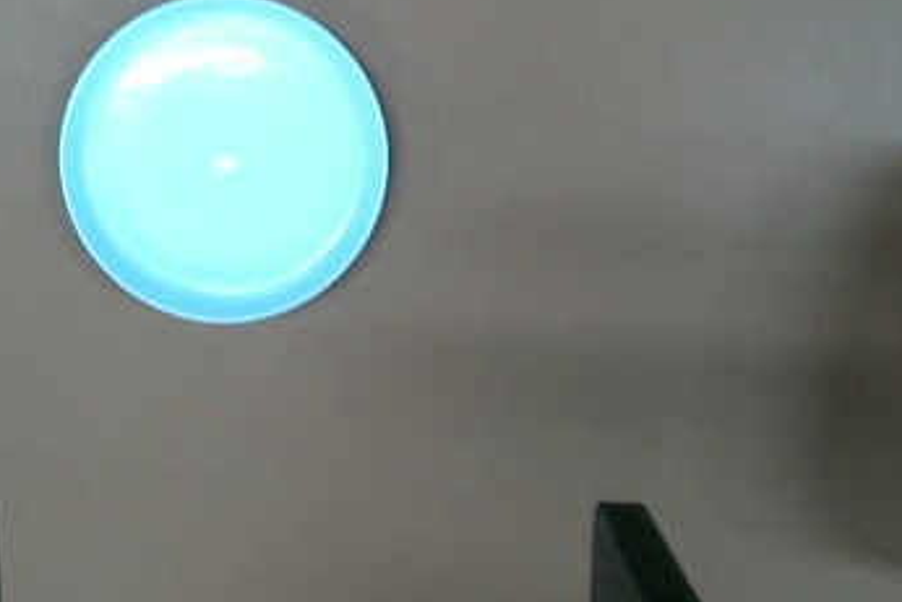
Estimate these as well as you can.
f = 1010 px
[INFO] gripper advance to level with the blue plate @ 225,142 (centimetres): 42.4
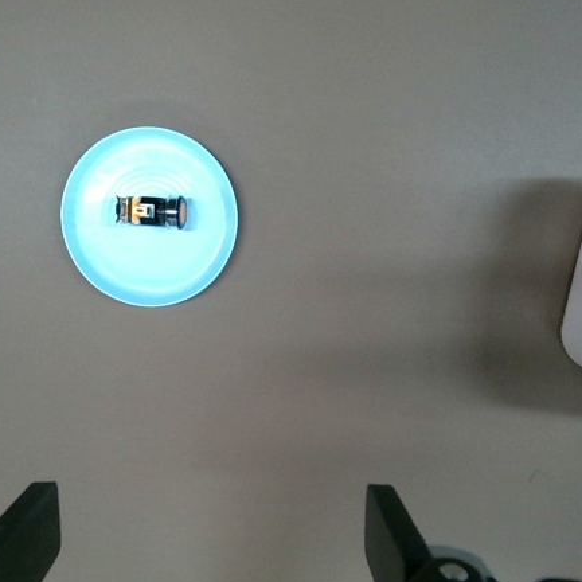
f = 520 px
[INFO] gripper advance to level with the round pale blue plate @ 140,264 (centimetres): 41.1
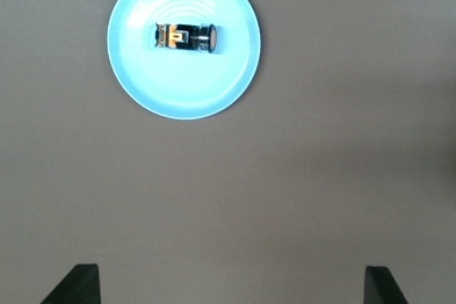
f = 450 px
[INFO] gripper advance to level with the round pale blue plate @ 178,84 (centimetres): 40.9
